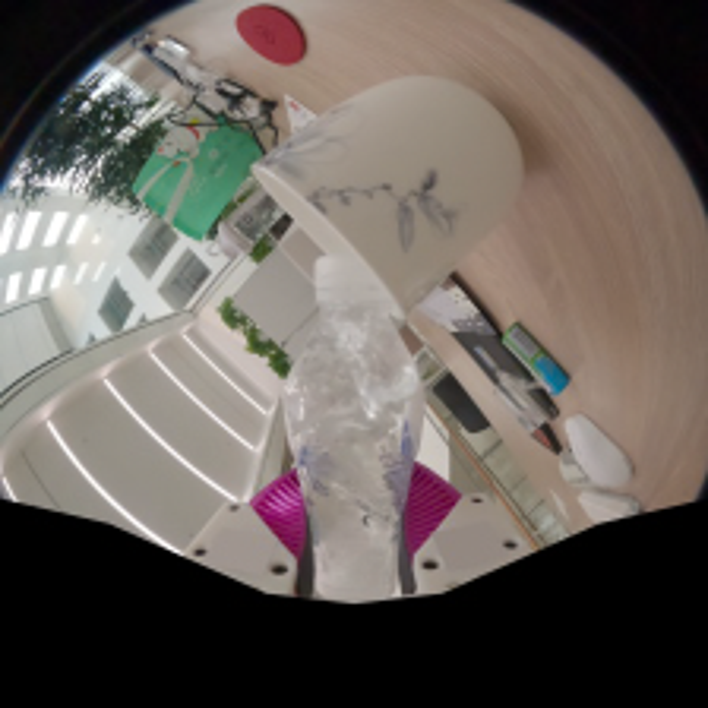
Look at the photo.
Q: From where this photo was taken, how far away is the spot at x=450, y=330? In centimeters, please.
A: Approximately 45 centimeters.
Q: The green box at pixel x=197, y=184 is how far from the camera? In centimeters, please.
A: Approximately 43 centimeters.
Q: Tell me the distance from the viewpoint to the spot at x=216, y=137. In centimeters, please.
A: Approximately 38 centimeters.
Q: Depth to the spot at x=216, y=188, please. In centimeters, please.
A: Approximately 45 centimeters.
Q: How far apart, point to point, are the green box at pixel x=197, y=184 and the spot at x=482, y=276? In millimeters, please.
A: Approximately 568 millimeters.
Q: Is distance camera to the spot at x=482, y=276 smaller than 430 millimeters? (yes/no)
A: Yes.
